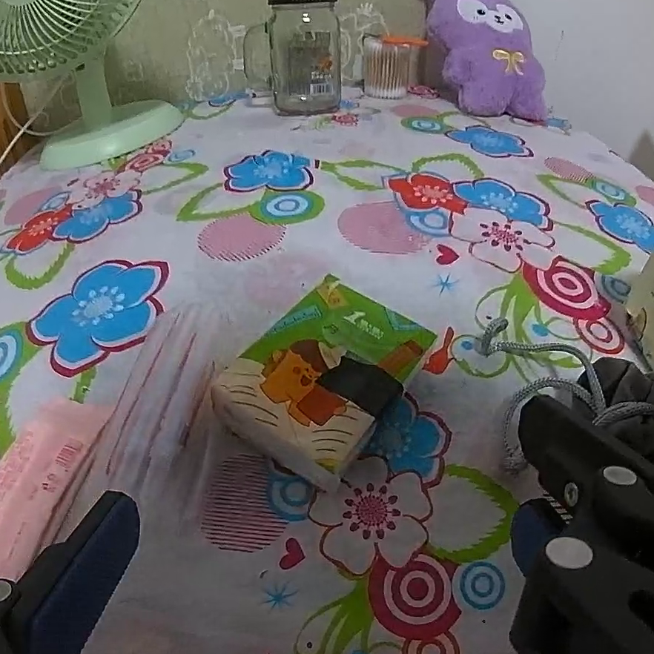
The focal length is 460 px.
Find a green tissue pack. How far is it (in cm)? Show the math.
Location: (322, 385)
Endpoints: (264, 334), (380, 415)
Apparent size = sqrt((380 - 264)^2 + (415 - 334)^2) = 141 px
True size ≈ 5.0 cm
Depth = focal length * true size / apparent size = 460 * 5.0 / 141 = 16.3 cm
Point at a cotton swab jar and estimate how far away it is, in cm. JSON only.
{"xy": [385, 66], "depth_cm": 45.2}
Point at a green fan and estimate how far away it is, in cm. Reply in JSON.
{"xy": [52, 41], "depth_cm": 26.4}
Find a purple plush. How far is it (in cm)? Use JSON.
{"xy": [489, 47], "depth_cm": 40.3}
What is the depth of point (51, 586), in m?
0.068
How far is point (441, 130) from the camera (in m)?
0.397
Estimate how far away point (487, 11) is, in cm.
39.7
